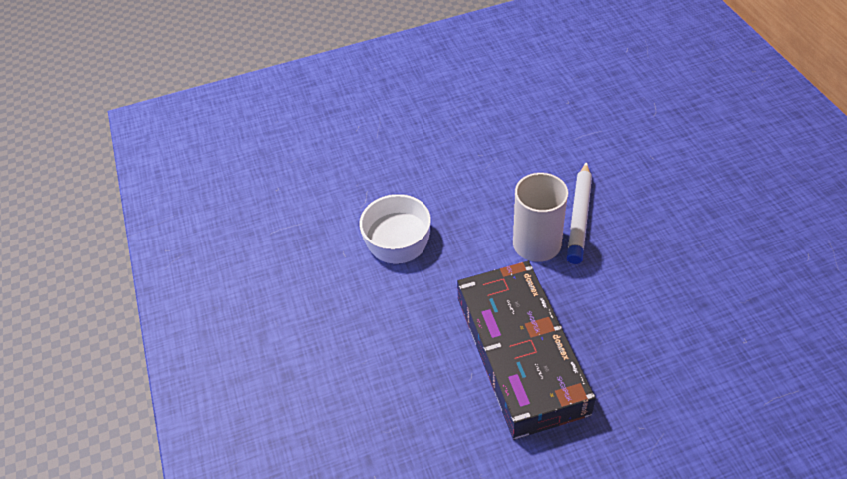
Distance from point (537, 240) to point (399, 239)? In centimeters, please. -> 15.0
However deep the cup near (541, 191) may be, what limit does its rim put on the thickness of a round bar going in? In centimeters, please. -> 4.8
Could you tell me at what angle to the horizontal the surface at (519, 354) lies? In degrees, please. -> 0
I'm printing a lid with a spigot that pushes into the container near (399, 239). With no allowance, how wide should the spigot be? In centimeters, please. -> 7.1
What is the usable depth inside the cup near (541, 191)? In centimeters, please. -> 7.7
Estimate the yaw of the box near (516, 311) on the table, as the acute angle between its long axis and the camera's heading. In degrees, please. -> 12
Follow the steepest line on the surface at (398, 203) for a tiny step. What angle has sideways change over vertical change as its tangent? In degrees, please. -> 5
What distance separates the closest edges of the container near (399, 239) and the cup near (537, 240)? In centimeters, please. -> 8.8
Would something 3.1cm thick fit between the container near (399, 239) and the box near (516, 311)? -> yes
